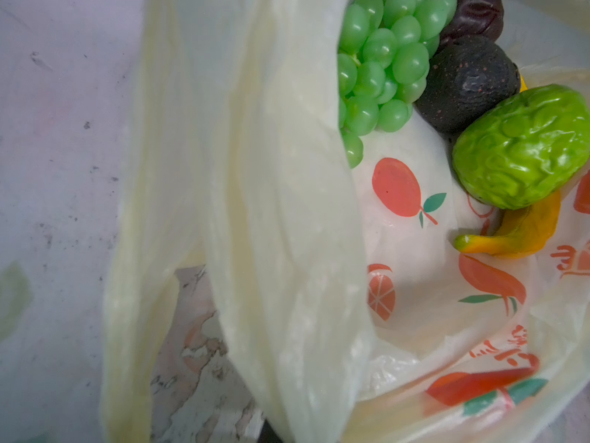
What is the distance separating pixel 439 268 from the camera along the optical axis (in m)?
0.153

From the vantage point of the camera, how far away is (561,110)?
14.0 cm

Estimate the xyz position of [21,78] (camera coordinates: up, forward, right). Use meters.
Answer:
(0.060, 0.116, -0.122)

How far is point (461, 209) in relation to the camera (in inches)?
7.00

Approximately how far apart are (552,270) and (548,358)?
0.069 metres

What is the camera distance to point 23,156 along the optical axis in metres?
0.108

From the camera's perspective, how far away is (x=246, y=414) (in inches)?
4.30

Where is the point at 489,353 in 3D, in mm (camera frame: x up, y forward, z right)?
(-48, 92, 75)

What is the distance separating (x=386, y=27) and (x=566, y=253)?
0.506ft

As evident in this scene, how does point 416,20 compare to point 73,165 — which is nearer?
point 73,165

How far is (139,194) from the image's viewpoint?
117mm

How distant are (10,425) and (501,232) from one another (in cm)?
26.8

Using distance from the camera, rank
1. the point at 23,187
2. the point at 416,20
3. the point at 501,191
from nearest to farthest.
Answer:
the point at 23,187, the point at 416,20, the point at 501,191

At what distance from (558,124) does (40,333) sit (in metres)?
0.264

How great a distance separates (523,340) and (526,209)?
0.106 m

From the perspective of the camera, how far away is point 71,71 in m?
0.125

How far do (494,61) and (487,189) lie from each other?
7.4 cm

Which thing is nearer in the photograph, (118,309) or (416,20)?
(118,309)

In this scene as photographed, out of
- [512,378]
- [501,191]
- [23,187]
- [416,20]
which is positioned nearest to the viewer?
[512,378]

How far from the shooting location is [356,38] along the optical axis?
0.408 feet

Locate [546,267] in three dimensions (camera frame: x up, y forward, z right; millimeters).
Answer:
(-24, 138, 142)

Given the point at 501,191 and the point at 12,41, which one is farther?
the point at 501,191

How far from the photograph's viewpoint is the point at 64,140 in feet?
0.378
